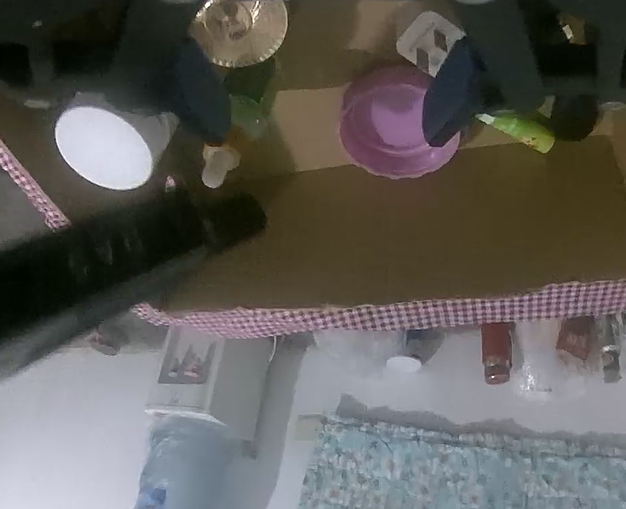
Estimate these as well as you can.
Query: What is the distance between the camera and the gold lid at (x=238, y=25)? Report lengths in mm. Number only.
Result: 222
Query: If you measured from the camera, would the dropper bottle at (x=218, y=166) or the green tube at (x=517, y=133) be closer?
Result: dropper bottle
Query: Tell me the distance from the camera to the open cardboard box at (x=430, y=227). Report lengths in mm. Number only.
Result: 292
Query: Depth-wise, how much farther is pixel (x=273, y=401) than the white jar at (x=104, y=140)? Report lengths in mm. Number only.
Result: 1345
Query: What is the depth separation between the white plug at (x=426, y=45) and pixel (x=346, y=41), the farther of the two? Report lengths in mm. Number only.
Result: 57
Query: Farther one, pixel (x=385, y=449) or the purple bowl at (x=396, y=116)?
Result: pixel (x=385, y=449)
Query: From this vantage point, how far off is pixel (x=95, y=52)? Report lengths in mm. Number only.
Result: 81
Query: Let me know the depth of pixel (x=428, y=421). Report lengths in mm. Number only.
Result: 1336
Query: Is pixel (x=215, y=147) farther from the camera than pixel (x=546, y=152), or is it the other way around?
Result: pixel (x=546, y=152)
